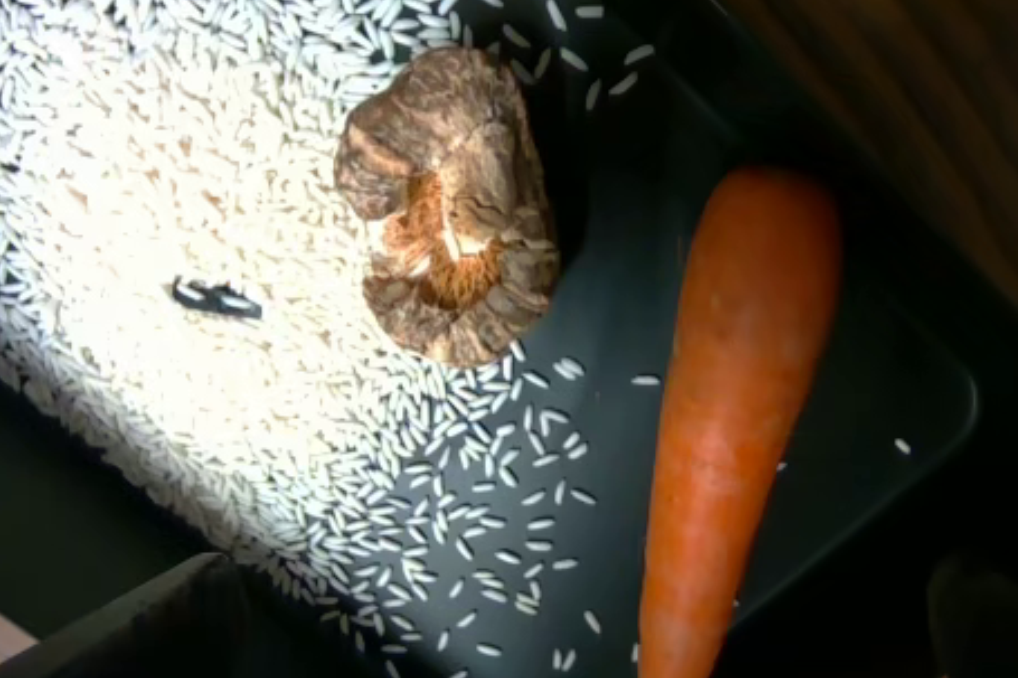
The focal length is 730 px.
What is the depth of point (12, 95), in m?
0.166
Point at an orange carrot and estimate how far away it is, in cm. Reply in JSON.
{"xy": [766, 256], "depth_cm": 13.4}
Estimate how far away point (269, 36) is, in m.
0.159
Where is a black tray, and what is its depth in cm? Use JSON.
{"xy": [945, 379], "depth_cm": 17.2}
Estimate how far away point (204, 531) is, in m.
0.194
